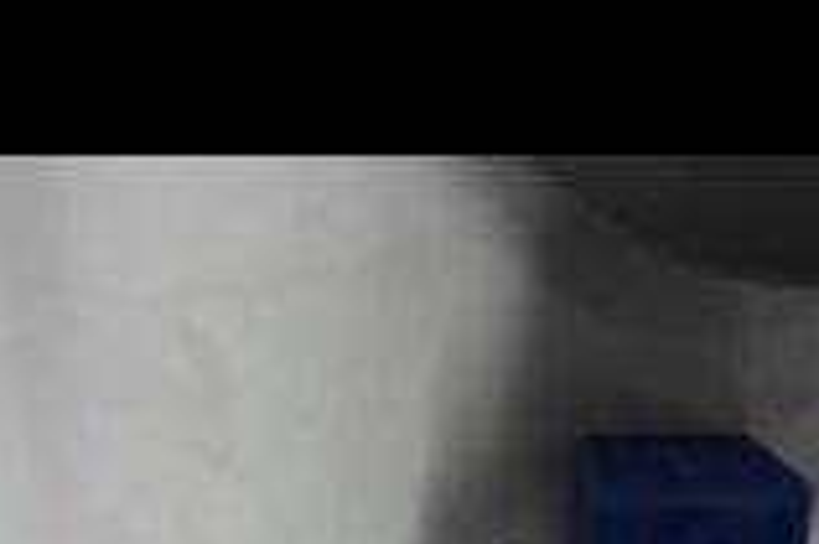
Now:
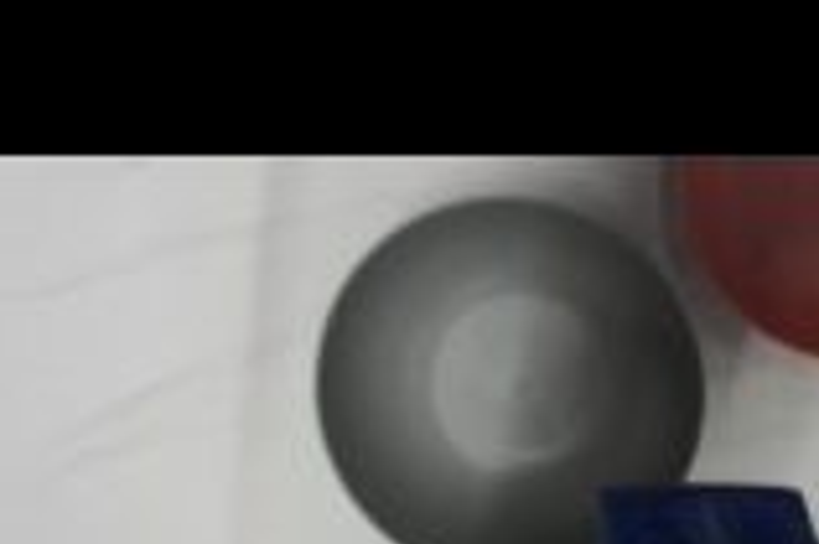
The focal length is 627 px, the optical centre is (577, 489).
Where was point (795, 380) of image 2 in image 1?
out of view
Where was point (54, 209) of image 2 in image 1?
out of view
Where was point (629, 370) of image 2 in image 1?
out of view
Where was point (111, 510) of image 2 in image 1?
out of view
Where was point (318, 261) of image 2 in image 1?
out of view
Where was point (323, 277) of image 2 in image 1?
out of view
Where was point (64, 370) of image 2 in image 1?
out of view
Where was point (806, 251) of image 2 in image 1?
out of view
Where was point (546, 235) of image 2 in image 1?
out of view
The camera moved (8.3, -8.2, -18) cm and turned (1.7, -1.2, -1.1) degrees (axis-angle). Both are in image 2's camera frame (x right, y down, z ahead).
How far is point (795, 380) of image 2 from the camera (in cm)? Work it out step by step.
Same point in image 1: out of view, so can't triangulate
Depth ≈ 34.3 cm
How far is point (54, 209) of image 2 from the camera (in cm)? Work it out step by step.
Same point in image 1: out of view, so can't triangulate
Depth ≈ 31.7 cm
